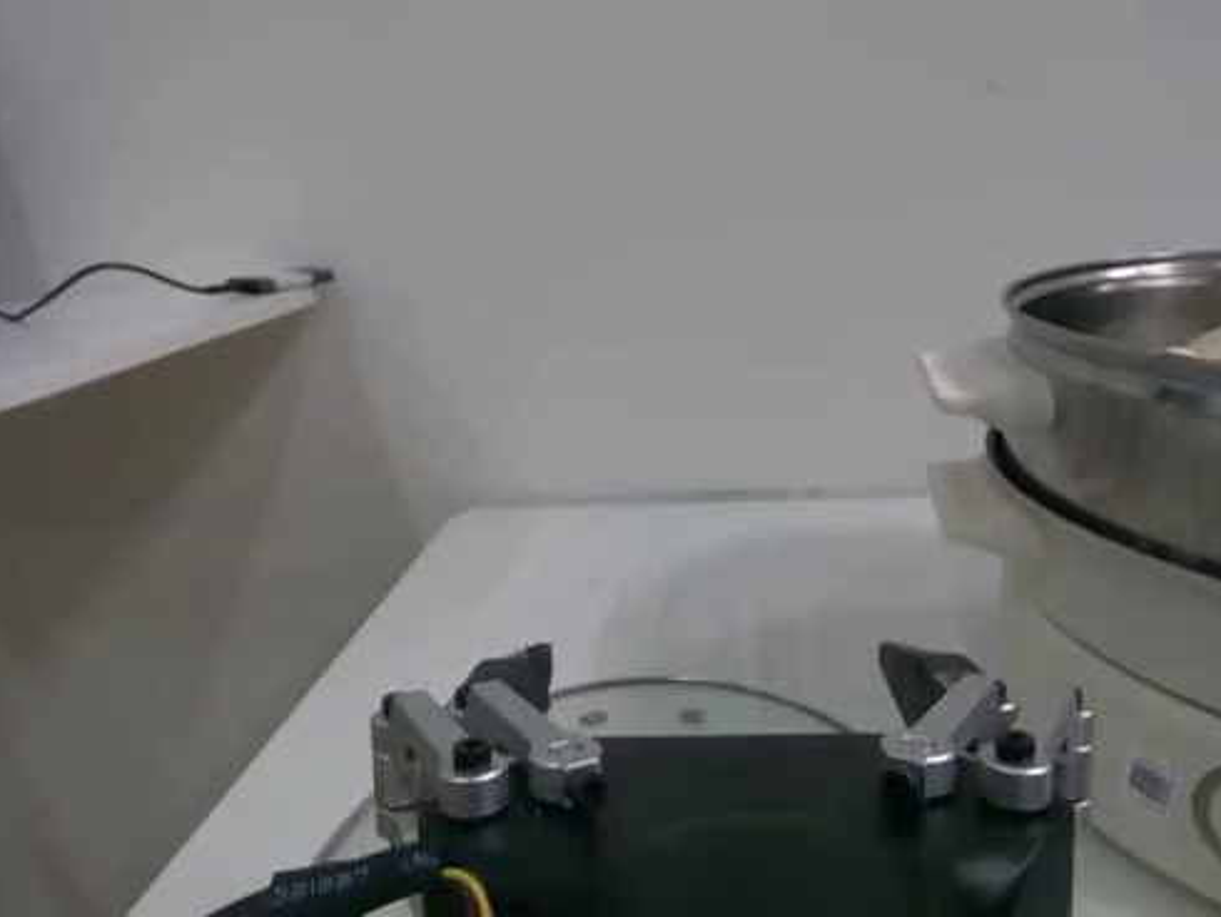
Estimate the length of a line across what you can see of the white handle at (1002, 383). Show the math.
Actual size ~ 4.7 cm
Endpoints: (930, 383), (1047, 383)
Size in pixels = 1047 - 930 = 117 px
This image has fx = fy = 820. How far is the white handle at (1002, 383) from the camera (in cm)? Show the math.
Depth = focal length * actual size / size in pixels = 820 * 4.7 / 117 = 32.9 cm
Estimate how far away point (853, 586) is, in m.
0.568
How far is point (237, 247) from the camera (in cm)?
69.1
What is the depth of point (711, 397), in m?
0.694
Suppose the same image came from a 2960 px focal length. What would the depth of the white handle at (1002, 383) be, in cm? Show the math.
Depth = focal length * actual size / size in pixels = 2960 * 4.7 / 117 = 118.9 cm
